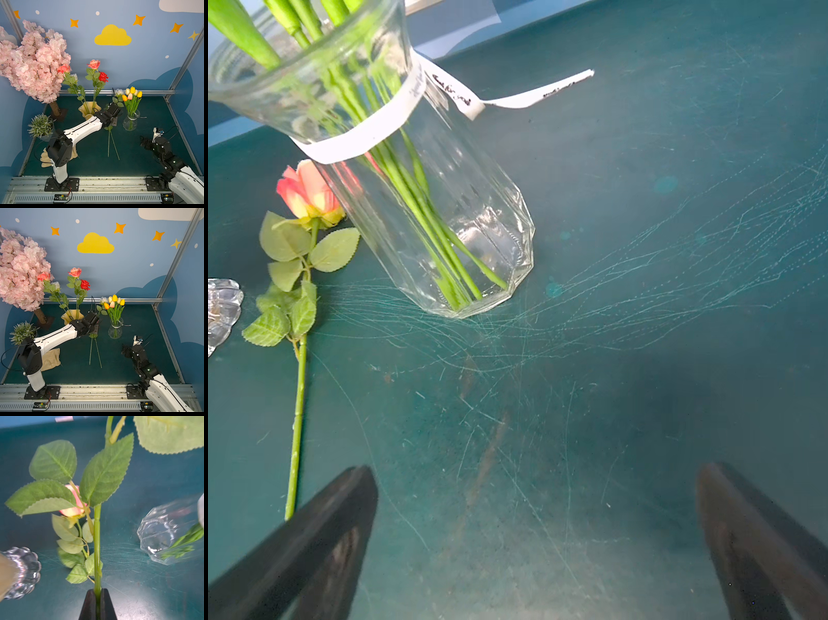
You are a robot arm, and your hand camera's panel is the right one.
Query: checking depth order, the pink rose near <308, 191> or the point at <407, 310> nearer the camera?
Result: point at <407, 310>
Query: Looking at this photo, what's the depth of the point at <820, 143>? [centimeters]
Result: 24.4
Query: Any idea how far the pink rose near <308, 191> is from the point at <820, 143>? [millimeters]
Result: 448
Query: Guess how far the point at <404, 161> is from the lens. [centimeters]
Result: 17.1
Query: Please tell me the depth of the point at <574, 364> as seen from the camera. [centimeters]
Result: 23.4
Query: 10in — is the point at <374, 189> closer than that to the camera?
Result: yes
